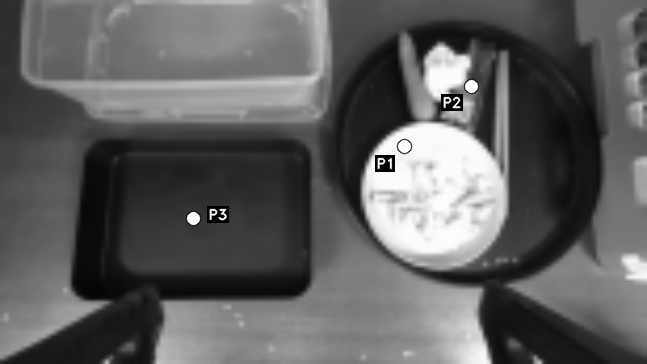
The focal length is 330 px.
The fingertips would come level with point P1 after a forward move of 13.4 in.
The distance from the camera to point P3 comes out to 16.3 in.
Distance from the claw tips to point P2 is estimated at 17.4 in.
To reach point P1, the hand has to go right.
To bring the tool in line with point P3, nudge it left.
